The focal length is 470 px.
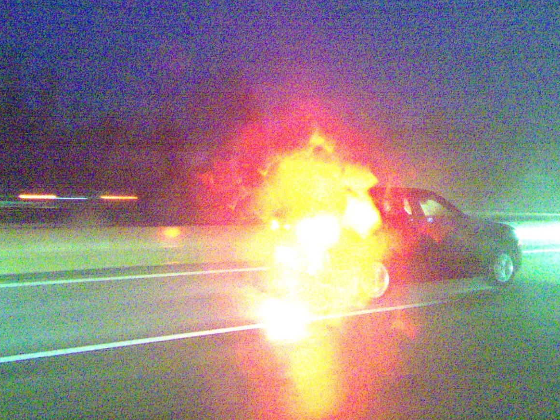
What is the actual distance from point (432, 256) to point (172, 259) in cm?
403

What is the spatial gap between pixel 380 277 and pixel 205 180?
2.89m

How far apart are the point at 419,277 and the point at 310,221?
225 centimetres

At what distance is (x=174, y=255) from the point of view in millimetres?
5490

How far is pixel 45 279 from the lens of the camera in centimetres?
824

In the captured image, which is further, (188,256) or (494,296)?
(494,296)

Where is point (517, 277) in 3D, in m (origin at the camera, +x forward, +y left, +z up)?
(8.79, -4.51, -1.23)

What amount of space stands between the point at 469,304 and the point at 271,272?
9.44 ft

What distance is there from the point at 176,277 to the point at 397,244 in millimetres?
3186

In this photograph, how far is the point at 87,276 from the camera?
8.55 meters

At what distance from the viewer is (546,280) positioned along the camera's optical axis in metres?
8.27

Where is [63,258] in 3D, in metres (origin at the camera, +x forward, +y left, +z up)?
(9.33, 4.12, -0.89)

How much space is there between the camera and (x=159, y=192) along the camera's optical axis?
561 cm

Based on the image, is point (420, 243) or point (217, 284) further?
point (420, 243)

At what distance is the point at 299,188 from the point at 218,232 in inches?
50.8

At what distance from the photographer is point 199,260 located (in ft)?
18.0

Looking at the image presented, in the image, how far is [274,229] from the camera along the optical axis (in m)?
6.00

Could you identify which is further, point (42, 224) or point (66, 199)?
point (66, 199)

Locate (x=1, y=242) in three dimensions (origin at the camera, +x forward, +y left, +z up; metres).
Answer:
(8.95, 5.08, -0.57)

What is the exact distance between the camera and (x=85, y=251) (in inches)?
378

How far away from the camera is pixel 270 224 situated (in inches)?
235

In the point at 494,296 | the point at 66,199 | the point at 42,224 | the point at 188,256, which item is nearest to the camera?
the point at 188,256

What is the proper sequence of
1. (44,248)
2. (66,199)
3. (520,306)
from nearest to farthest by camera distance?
(520,306) < (44,248) < (66,199)
